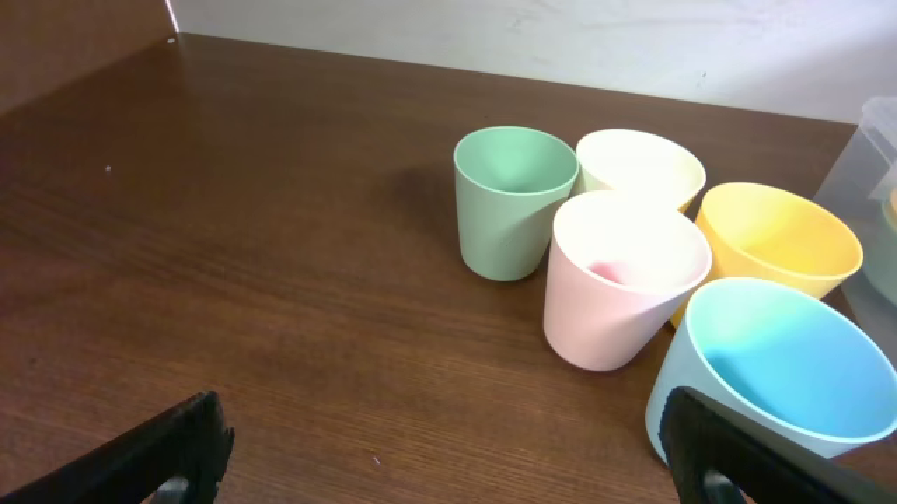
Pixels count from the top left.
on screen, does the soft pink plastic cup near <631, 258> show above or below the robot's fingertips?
In the image, the soft pink plastic cup near <631, 258> is above the robot's fingertips.

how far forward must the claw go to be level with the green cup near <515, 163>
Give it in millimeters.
Looks like 236 millimeters.

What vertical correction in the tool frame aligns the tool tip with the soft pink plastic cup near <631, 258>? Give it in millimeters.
Go 49 millimeters down.

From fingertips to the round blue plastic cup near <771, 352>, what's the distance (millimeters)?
201 millimeters from the fingertips.

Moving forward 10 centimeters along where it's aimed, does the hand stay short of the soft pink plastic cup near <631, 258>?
Yes.

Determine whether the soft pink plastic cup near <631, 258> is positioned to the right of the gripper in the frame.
Yes.

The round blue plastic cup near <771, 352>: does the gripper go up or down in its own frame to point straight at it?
Move the gripper down.

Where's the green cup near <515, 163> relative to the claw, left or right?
The green cup near <515, 163>? right.

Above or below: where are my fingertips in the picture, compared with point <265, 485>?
The fingertips appear above point <265, 485> in the picture.

